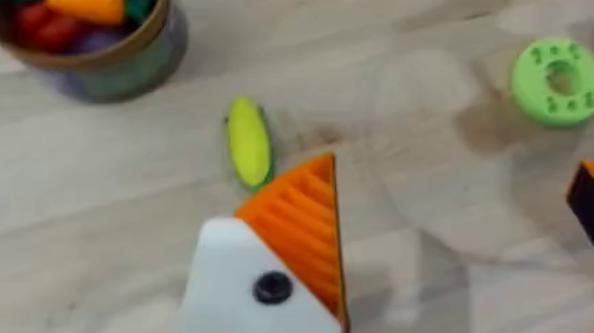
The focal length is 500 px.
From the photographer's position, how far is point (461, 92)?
19.39 inches

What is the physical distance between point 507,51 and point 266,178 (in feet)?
0.956

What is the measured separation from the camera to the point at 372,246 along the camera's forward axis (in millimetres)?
433

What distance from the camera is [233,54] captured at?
19.57 inches

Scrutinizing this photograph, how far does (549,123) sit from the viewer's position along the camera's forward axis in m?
0.480

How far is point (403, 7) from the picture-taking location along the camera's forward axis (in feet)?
1.730

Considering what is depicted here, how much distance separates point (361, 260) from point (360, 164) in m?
0.089

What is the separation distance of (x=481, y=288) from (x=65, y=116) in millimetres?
397

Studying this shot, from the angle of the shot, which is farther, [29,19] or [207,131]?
[207,131]

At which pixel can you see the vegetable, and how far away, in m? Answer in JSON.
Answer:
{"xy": [248, 142], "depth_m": 0.432}

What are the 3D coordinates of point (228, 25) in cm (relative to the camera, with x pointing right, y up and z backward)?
(-6.7, 14.0, -50.9)

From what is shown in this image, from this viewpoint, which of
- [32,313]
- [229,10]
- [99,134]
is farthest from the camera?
[229,10]

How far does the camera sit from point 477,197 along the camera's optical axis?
45.3 cm

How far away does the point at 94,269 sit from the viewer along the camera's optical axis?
418mm

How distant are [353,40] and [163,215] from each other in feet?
0.824

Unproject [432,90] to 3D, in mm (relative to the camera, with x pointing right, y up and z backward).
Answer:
(135, 76, -492)

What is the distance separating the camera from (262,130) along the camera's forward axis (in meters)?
0.441

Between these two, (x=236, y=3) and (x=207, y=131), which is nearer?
(x=207, y=131)
